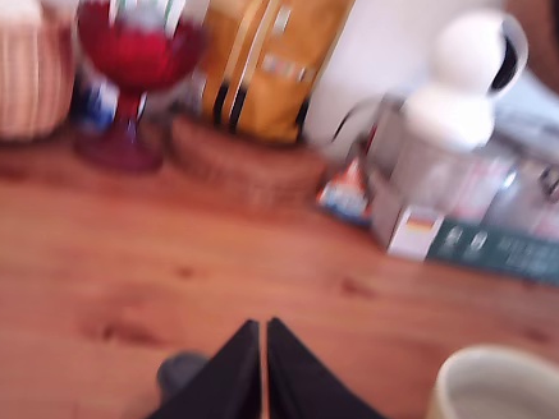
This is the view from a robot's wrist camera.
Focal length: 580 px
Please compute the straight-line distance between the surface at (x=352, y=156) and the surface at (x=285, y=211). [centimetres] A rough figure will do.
15 cm.
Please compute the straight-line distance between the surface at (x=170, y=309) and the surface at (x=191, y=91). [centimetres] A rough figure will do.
35 cm.
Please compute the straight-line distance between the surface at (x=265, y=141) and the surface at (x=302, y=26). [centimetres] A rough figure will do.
13 cm.
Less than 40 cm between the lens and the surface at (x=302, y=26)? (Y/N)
N.
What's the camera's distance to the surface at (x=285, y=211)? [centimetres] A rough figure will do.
57 cm.
